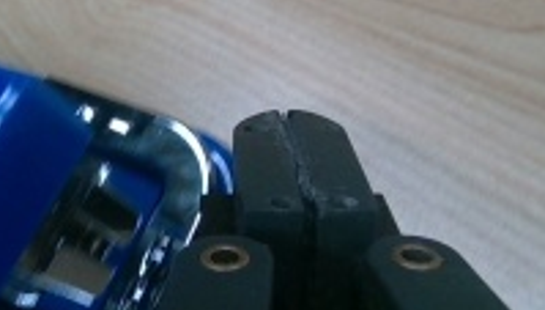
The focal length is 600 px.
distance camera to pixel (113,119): 12.5 centimeters
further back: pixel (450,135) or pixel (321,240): pixel (450,135)
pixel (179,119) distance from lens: 12.5 centimeters
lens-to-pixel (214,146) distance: 11.6 centimeters
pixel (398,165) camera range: 11.2 centimeters
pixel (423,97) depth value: 11.7 centimeters
